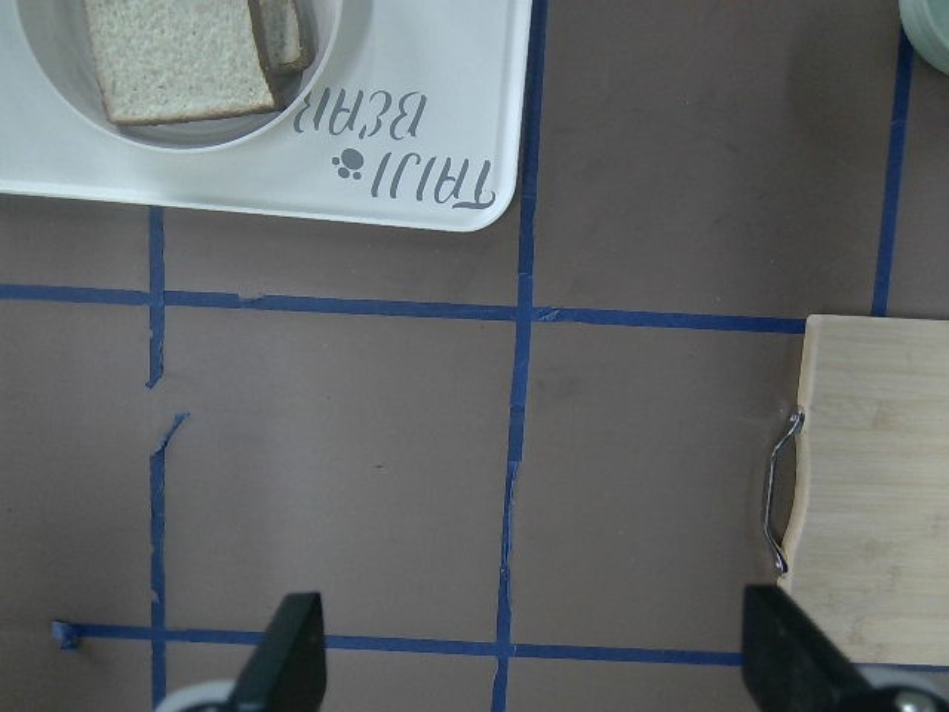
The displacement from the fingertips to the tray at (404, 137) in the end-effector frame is 6.0cm left, 16.6cm up and 30.2cm forward.
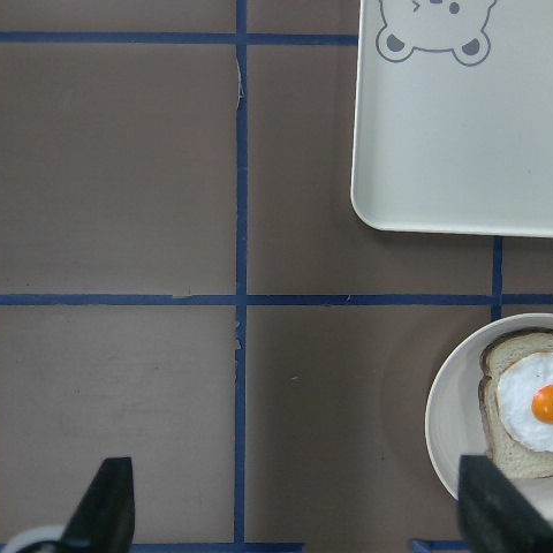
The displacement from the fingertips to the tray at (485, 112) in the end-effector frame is 20.1cm right, 17.1cm up and 35.2cm forward.
